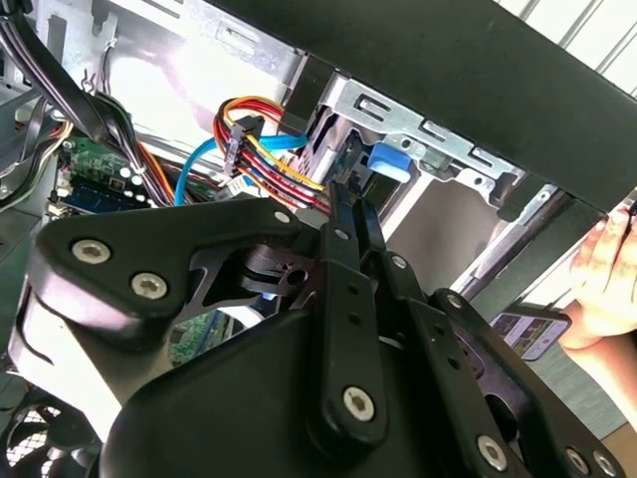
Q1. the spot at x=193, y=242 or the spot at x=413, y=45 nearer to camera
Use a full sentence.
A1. Weighing the spot at x=193, y=242 against the spot at x=413, y=45 for camera distance, the nearer is the spot at x=193, y=242.

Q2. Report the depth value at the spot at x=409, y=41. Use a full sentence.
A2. From the viewpoint of this photo, the spot at x=409, y=41 is 0.114 m away.

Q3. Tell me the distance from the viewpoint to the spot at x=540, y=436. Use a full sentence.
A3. Measured from the camera, the spot at x=540, y=436 is 0.083 m away.

